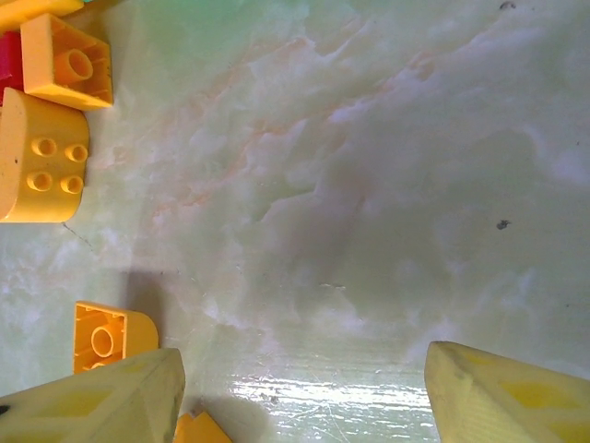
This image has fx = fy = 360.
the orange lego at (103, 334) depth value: 0.157 meters
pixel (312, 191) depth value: 0.143 meters
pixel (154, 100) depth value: 0.172 meters
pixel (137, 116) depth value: 0.176 meters
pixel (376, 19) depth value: 0.133 meters
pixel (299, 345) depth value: 0.145 meters
